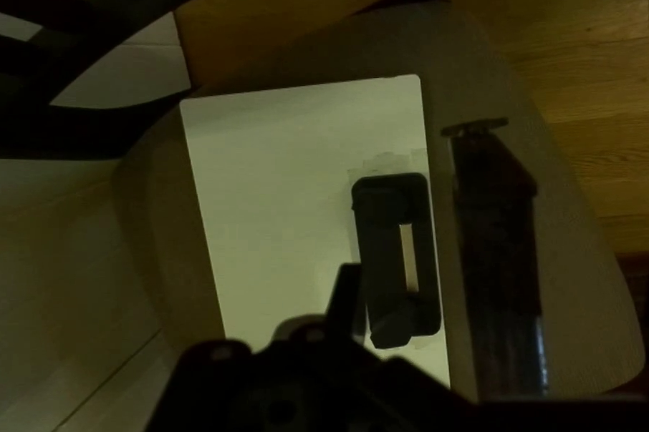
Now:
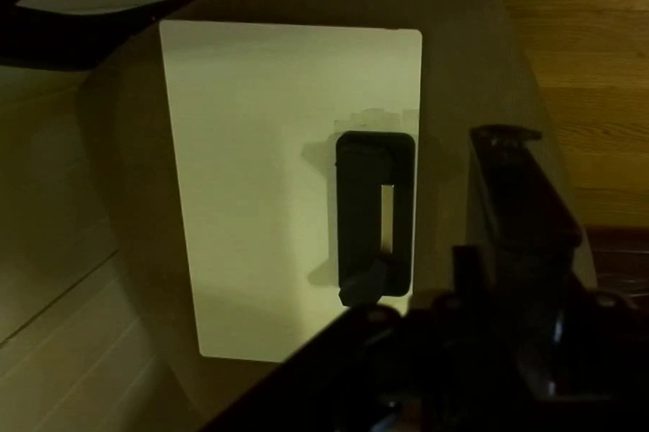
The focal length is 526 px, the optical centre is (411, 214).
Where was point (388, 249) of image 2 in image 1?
[414, 288]
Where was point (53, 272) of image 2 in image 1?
[99, 356]
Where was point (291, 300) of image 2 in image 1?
hidden
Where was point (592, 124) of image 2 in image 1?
[607, 152]
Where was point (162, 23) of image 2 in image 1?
[182, 103]
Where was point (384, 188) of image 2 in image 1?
[402, 228]
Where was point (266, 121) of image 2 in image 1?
[284, 179]
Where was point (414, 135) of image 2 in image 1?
[425, 173]
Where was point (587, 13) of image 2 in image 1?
[584, 48]
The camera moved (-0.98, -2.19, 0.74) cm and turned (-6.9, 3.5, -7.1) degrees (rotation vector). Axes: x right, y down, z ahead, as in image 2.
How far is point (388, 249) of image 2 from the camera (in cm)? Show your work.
Same point in image 1: (414, 288)
Lens distortion: small
With the camera's turn undone = (414, 288) rotated by (6.9, -3.5, 7.1) degrees = (377, 222)
Shift in y = 222 - 249 = -27 px
Pixels from centre = 222 - 214 = 8 px
Depth = (focal length * move down - pixels from centre * move ahead) / shift = (526 * (-2.19) - 8 * 0.74) / (-27) = (-1151.94 - 5.92) / (-27) = -1157.86 / (-27) = 42.9 cm
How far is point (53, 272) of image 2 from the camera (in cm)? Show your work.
Same point in image 1: (99, 356)
Lens distortion: small
With the camera's turn undone = (99, 356) rotated by (6.9, -3.5, 7.1) degrees = (49, 252)
Shift in y = 252 - 272 = -20 px
Pixels from centre = 252 - 214 = 38 px
Depth = (focal length * move down - pixels from centre * move ahead) / shift = (526 * (-2.19) - 38 * 0.74) / (-20) = (-1151.94 - 28.12) / (-20) = -1180.06 / (-20) = 59.0 cm
